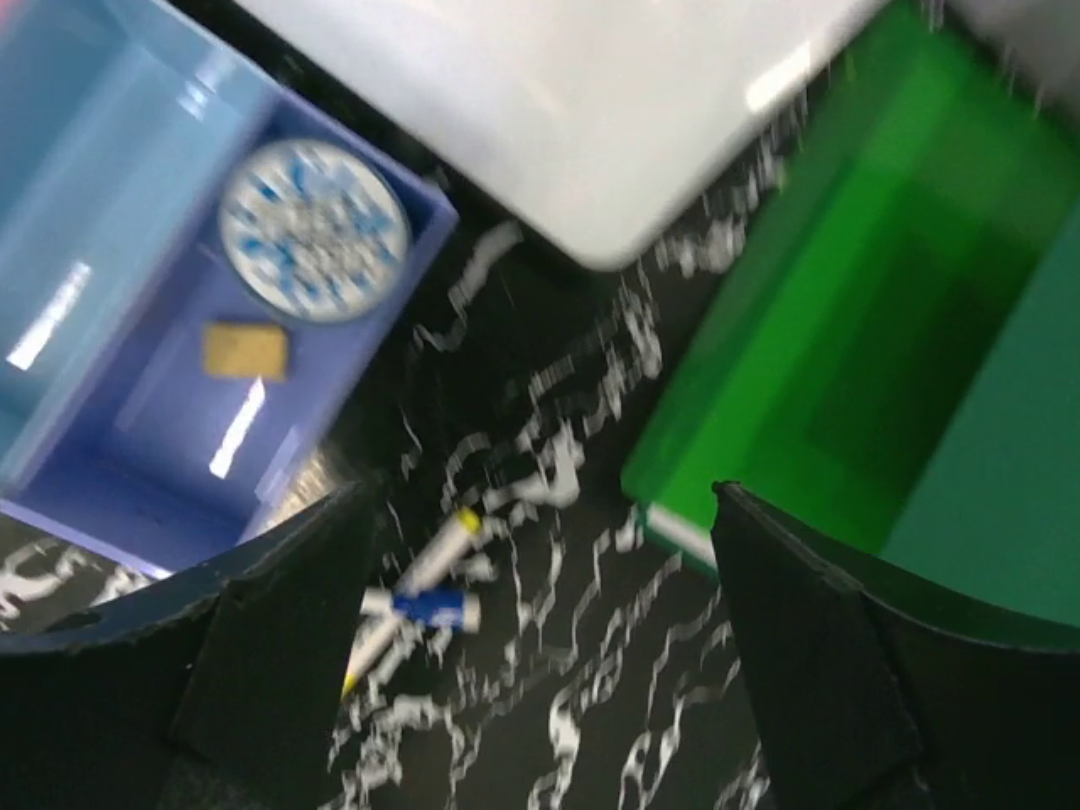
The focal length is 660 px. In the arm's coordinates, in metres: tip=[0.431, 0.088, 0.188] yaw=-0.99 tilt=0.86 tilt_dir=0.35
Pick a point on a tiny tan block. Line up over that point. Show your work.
Tiny tan block: at (238, 350)
Spot straight below the gripper: (448, 438)
Error right in the picture: about -0.090 m
Error up in the picture: about 0.041 m
Picture right, in the arm's axes = (cos(yaw), sin(yaw)) = (cos(-0.99), sin(-0.99)) = (0.549, -0.836)
Picture up, in the arm's axes = (-sin(yaw), cos(yaw)) = (0.836, 0.549)
Move = error right * picture right + error up * picture up = -0.090 * (0.549, -0.836) + 0.041 * (0.836, 0.549) = (-0.015, 0.098) m
New position = tip + move = (0.431, 0.088) + (-0.015, 0.098) = (0.416, 0.186) m
Length of the move = sqrt((-0.015)^2 + 0.098^2) = 0.099 m
Lined up already (within 0.02 m)? 0.099 >= 0.02, so no
